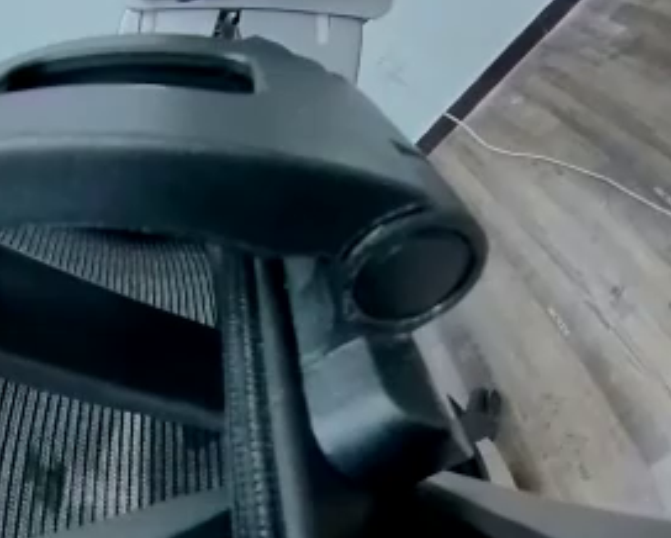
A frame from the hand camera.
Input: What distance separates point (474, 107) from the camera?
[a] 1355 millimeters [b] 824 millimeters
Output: a
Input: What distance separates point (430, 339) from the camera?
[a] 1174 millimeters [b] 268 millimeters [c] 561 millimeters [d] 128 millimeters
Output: a
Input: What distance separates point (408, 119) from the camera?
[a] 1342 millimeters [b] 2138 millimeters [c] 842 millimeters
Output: a
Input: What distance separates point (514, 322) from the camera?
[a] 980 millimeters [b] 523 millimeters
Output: a
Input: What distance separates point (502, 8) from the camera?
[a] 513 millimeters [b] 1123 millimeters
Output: b
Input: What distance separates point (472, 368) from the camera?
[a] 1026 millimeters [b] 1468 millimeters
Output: a
